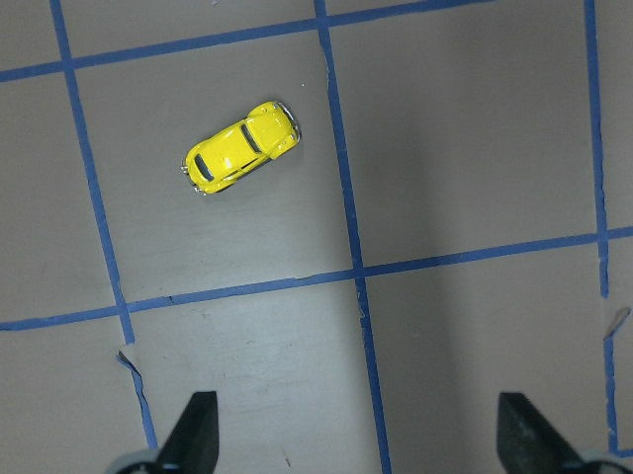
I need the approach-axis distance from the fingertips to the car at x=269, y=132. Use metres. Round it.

0.26 m

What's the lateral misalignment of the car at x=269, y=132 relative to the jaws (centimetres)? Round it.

left by 6 cm

